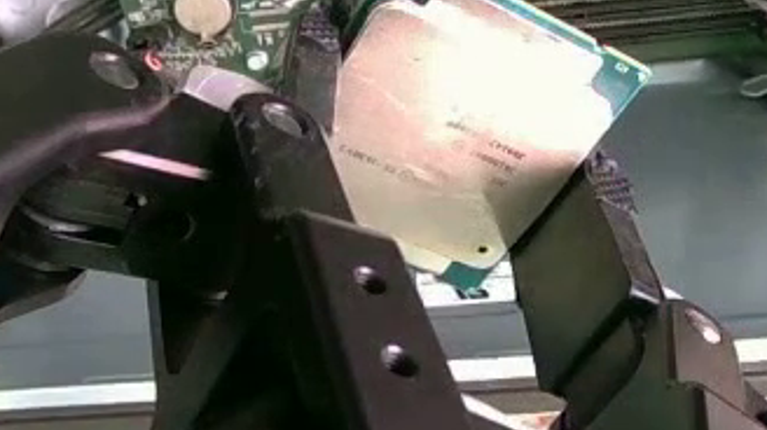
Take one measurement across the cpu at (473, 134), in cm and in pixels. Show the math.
Actual size ≈ 4.2 cm
Opposite edges: (341, 63), (565, 185)
Apparent size = sqrt((565 - 341)^2 + (185 - 63)^2) = 255 px
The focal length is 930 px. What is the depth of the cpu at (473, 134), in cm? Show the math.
Depth = focal length * actual size / apparent size = 930 * 4.2 / 255 = 15.3 cm
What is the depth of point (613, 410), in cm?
11.5
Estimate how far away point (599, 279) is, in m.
0.135
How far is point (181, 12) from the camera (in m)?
0.325
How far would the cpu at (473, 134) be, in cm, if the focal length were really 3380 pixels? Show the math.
Depth = focal length * actual size / apparent size = 3380 * 4.2 / 255 = 55.7 cm
